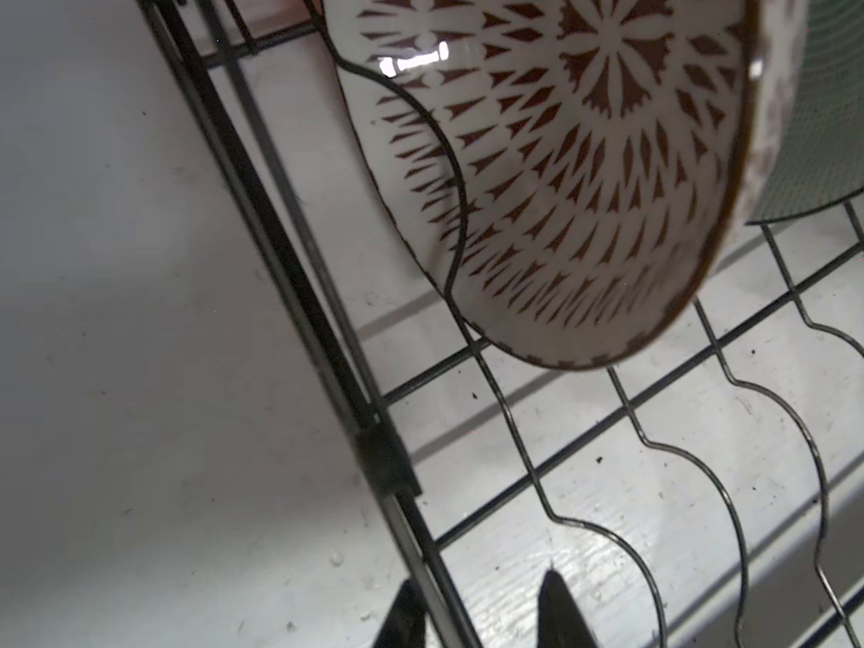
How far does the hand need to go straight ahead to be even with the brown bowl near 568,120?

about 7.0 centimeters

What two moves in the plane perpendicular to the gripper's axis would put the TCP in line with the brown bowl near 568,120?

right by 2.4 centimeters, then up by 7.4 centimeters

